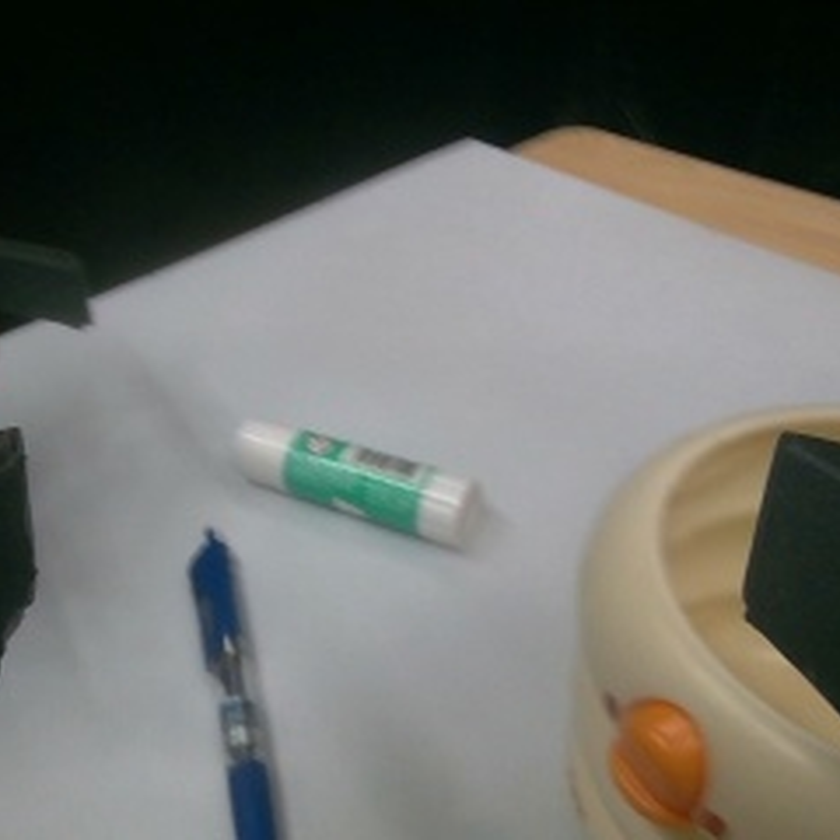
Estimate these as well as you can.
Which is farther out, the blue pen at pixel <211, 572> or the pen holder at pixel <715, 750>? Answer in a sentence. Of the blue pen at pixel <211, 572> and the pen holder at pixel <715, 750>, the one with the larger depth is the blue pen.
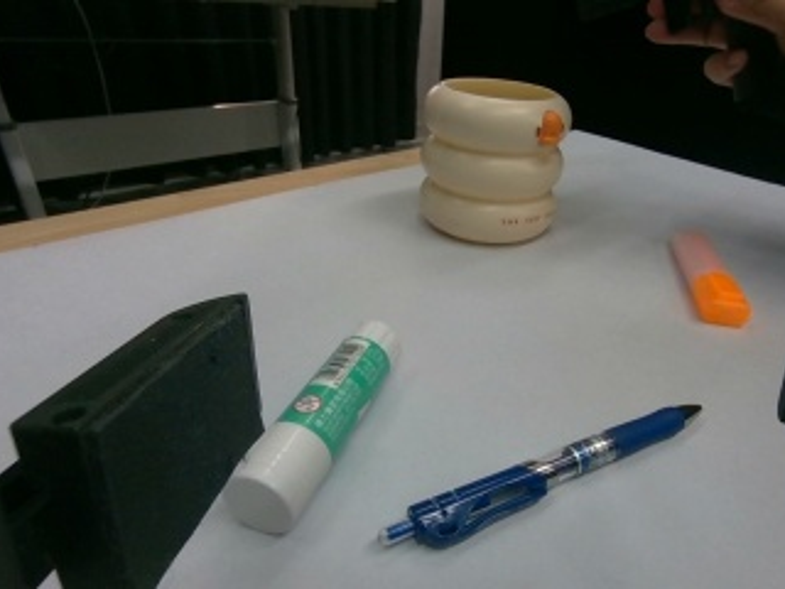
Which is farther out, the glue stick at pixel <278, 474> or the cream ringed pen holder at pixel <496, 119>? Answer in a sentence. Of the glue stick at pixel <278, 474> and the cream ringed pen holder at pixel <496, 119>, the one with the larger depth is the cream ringed pen holder.
